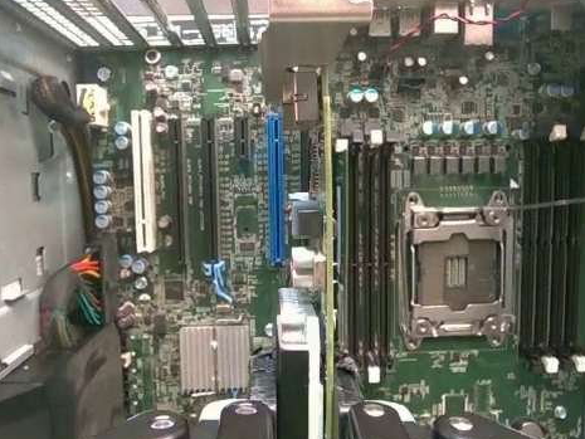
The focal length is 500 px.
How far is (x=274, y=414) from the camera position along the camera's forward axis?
0.114m

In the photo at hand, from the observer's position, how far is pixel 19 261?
231 mm

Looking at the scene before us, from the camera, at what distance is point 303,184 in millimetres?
314

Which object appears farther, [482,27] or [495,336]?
[495,336]

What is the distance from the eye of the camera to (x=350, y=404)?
0.387ft

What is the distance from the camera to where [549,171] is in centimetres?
32.0

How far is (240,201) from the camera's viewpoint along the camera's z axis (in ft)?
1.032

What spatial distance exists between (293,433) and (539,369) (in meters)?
0.254

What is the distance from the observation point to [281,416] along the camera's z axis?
122mm

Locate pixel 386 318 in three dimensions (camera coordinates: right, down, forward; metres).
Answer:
(0.061, 0.064, 0.323)

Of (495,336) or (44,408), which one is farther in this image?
(495,336)

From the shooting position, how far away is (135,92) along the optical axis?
0.305 meters

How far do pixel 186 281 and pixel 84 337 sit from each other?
0.075 metres

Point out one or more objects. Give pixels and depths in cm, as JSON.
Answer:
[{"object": "open CPU socket", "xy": [456, 272], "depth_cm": 32.5}, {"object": "finned heatsink", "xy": [213, 356], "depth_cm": 31.8}, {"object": "gpu", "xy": [302, 354], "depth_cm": 12.4}]

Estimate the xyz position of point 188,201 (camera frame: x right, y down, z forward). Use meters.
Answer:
(-0.066, -0.011, 0.312)

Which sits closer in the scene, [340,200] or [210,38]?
[210,38]

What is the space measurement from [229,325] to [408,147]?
161 millimetres

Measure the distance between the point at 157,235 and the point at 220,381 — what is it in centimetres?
10.2
